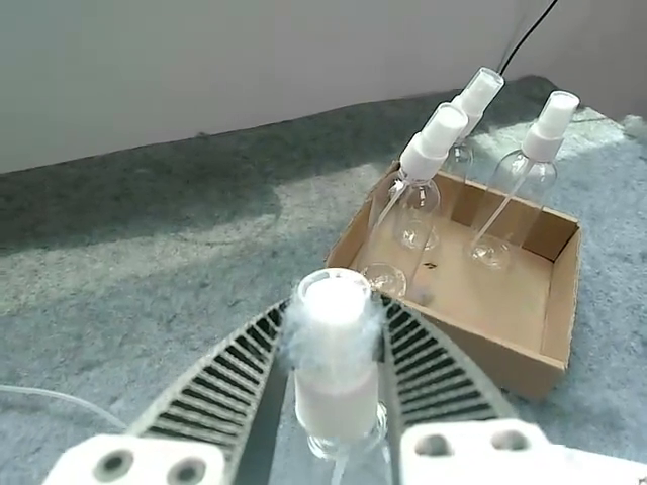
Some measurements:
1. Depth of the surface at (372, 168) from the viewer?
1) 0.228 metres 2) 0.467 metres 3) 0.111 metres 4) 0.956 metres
2)
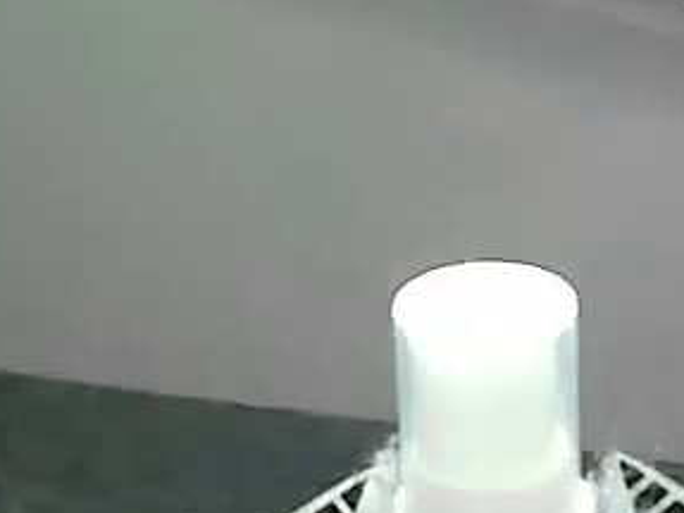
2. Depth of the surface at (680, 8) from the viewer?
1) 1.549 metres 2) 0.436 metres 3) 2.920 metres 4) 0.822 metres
2)
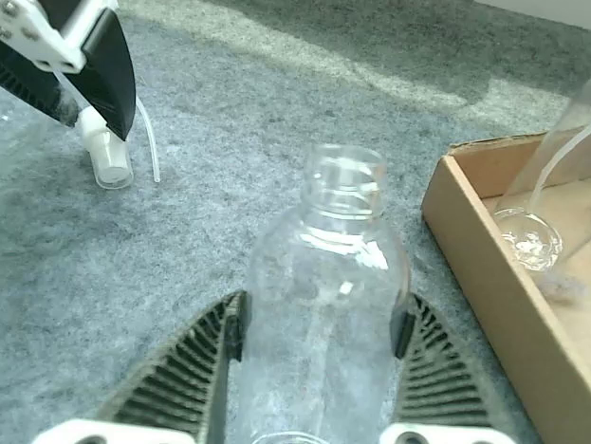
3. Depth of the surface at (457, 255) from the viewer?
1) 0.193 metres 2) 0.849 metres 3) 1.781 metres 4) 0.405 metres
1)
